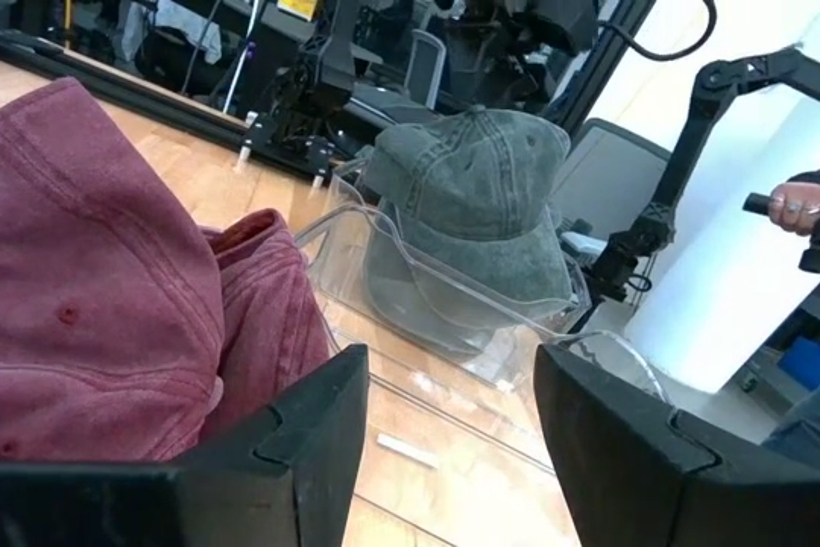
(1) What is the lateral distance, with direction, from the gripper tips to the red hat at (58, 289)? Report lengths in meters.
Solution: left by 0.14
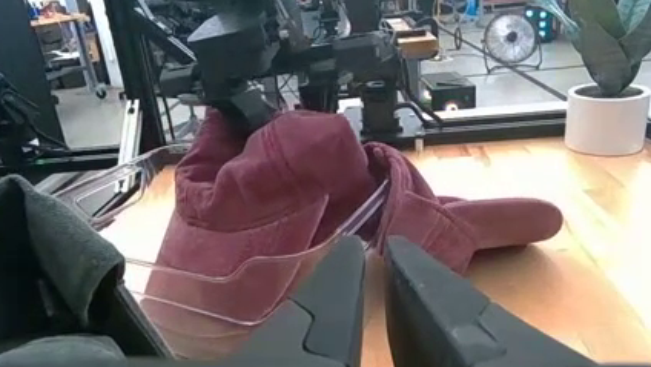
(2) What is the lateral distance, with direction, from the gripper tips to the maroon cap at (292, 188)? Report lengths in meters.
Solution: left by 0.03
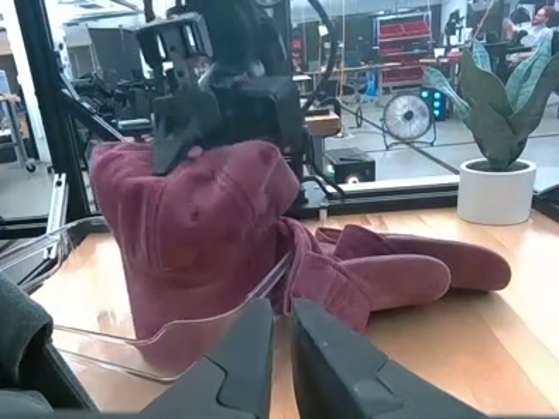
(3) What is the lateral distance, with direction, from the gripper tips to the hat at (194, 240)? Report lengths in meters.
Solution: left by 0.04
